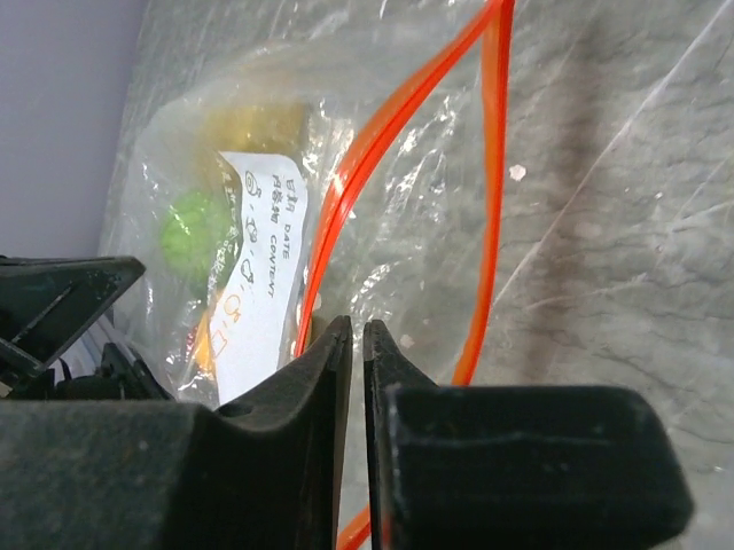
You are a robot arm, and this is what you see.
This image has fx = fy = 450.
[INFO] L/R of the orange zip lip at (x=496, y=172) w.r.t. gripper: Right
